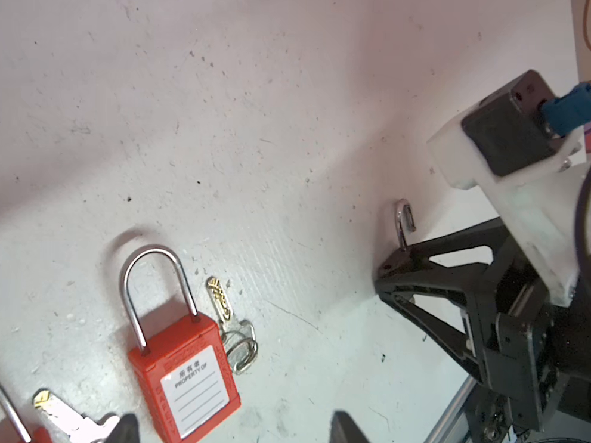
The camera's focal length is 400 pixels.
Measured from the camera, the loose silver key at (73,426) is 15.9 centimeters away.
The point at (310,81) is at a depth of 23.6 centimeters.
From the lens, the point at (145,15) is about 16.6 centimeters away.
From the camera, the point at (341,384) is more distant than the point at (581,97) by 9.5 centimeters.
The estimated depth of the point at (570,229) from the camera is 20.1 centimeters.
